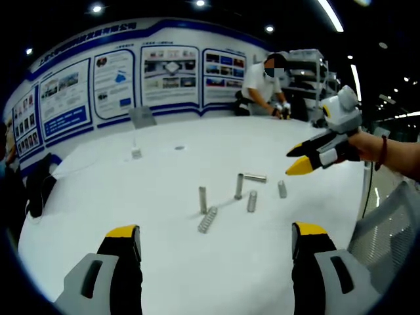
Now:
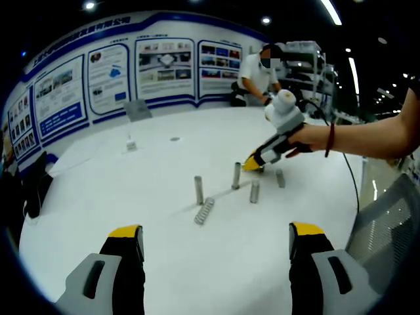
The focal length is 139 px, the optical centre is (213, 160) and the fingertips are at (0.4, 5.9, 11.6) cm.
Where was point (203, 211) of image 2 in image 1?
[206, 220]
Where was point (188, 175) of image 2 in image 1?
[192, 184]
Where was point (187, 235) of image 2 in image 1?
[190, 243]
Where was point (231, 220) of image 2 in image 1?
[234, 229]
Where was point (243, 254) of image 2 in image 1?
[244, 261]
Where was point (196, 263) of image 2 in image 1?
[198, 269]
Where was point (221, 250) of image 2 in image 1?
[223, 257]
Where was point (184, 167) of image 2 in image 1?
[188, 176]
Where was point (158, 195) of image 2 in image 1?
[162, 202]
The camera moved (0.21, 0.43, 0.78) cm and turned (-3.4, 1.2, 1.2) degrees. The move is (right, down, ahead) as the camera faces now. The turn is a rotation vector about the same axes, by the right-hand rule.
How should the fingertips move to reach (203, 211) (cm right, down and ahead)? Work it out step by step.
In image 1: (206, 220)
Lens distortion: small
Corrected for the turn = (206, 220) rotated by (3.4, -1.2, -1.2) degrees = (204, 211)
Parallax in x = 204 - 203 = 1 px, too small to triangulate
Estimated depth ≈ 22.5 cm
Right of the camera ≈ -1.7 cm
Down from the camera ≈ 8.6 cm
From the fingertips = (right, down, depth) - fingertips = (-1.7, 8.6, 22.5) - (0.4, 5.9, 11.6) = (-2.1, 2.7, 10.9) cm
Between the fingers? no
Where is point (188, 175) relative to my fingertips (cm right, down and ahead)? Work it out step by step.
In image 1: (192, 184)
Lens distortion: small
Corrected for the turn = (192, 184) rotated by (3.4, -1.2, -1.2) degrees = (190, 176)
Parallax in x = 190 - 188 = 2 px, too small to triangulate
Estimated depth ≈ 32.2 cm
Right of the camera = (x - centre x) * depth / focal length = (188 - 213) * 32.2 / 139 = -5.8 cm
Down from the camera = (y - centre y) * depth / focal length = (175 - 160) * 32.2 / 139 = 3.5 cm
From the fingertips = (right, down, depth) - fingertips = (-5.8, 3.5, 32.2) - (0.4, 5.9, 11.6) = (-6.2, -2.4, 20.6) cm
Between the fingers? no
